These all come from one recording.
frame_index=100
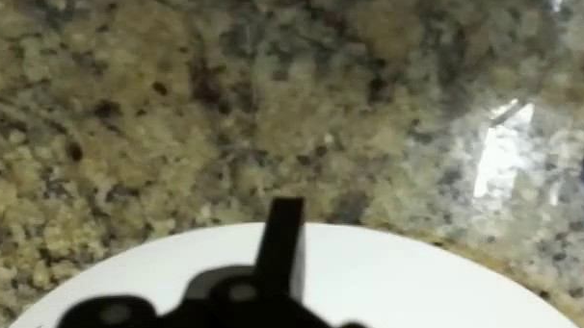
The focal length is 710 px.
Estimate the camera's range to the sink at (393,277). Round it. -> approximately 0.24 meters
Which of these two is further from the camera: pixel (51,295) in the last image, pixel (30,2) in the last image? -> pixel (51,295) in the last image
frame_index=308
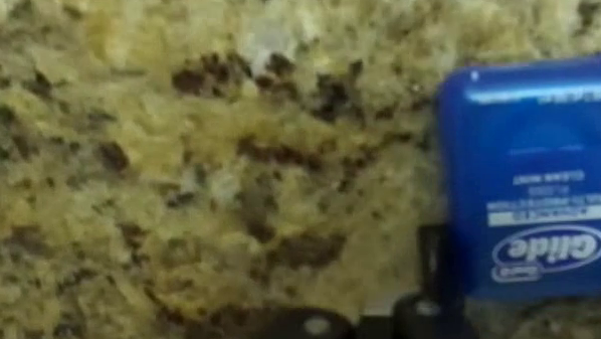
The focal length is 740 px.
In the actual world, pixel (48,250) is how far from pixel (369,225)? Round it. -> approximately 0.08 meters
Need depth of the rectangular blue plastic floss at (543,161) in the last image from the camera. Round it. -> approximately 0.14 meters
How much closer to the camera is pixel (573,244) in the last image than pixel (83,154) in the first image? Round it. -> 0.10 meters
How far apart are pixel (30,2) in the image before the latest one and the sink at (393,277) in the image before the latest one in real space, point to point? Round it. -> approximately 0.15 meters
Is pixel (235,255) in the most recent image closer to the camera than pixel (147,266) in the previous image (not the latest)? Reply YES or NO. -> YES
